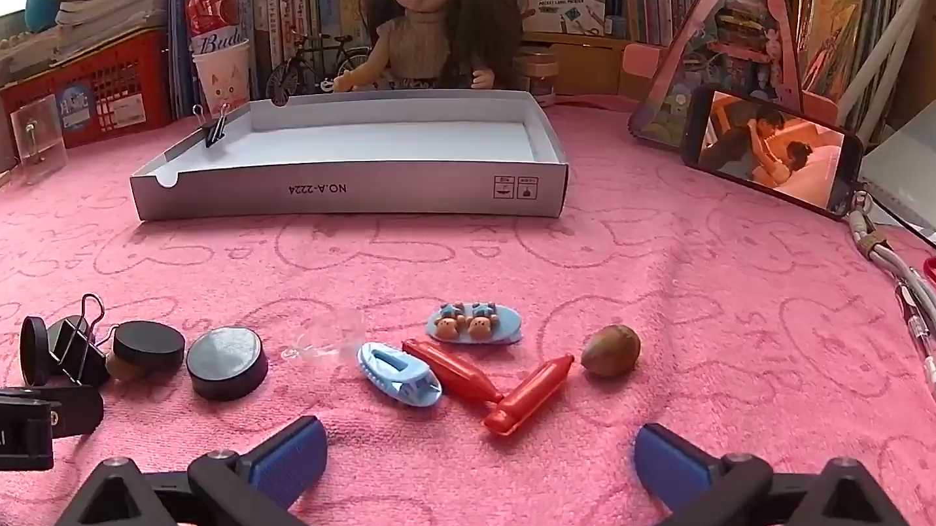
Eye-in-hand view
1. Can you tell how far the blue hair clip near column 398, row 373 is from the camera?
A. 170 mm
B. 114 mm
A.
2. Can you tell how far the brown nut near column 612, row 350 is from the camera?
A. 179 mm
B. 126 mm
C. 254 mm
A.
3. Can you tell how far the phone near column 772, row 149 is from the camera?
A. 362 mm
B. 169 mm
A.
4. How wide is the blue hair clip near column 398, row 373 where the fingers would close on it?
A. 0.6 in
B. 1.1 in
A.
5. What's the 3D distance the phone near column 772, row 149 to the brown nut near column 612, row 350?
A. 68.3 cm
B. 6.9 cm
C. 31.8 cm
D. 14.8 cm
C.
